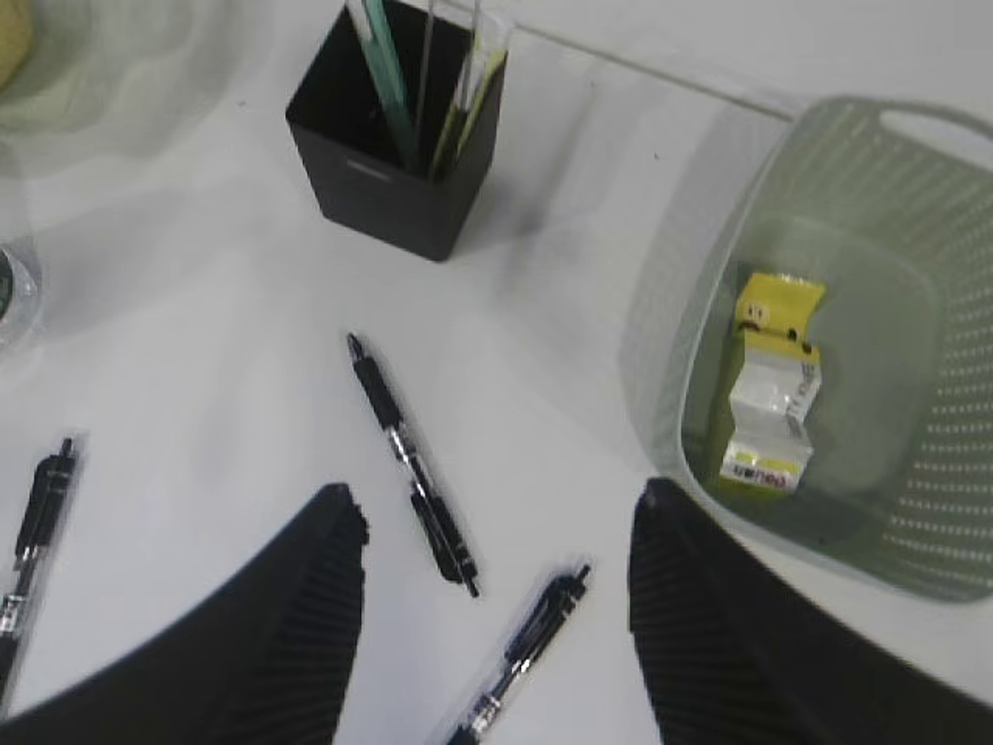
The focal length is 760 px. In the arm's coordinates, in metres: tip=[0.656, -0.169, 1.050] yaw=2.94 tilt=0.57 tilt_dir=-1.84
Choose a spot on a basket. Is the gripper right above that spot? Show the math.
Basket: at (877, 373)
Going straight down, the gripper lands at: (459, 467)
Offset right in the image ≈ 0.221 m
Offset up in the image ≈ 0.047 m
Image right, in the arm's axes = (cos(yaw), sin(yaw)) = (cos(2.94), sin(2.94)) = (-0.980, 0.200)
Image up, in the arm's axes = (-sin(yaw), cos(yaw)) = (-0.200, -0.980)
Move = offset right * image right + offset up * image up = 0.221 * (-0.980, 0.200) + 0.047 * (-0.200, -0.980) = (-0.226, -0.002) m
New position = tip + move = (0.656, -0.169) + (-0.226, -0.002) = (0.430, -0.171) m
Distance to move = sqrt((-0.226)^2 + (-0.002)^2) = 0.226 m
Lined up (within 0.02 m)? 0.226 >= 0.02, so no
